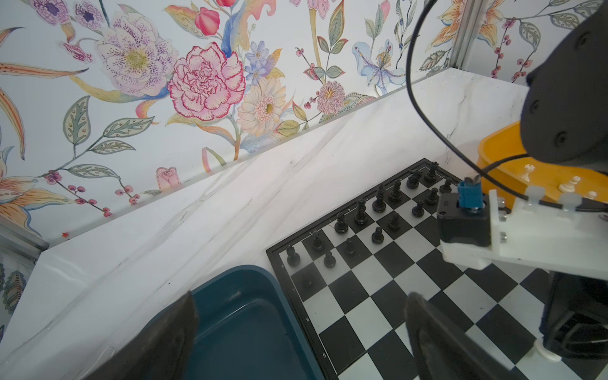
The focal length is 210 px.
Where does the board @ (347, 300) sit, left or right, with respect to the gripper? Reply in plain English. I'd say right.
In the direction the fingers point, how far is the yellow tray @ (501, 145) ahead of the jaws? Roughly is fine. Reply in plain English. 28 centimetres forward.
Tell me the sideways distance I'd have to cover to line up with the yellow tray @ (501, 145). Roughly is fine. Reply in plain English. Probably 34 centimetres right.
gripper has to go left to reach the pawn @ (376, 236)? Answer yes or no. no
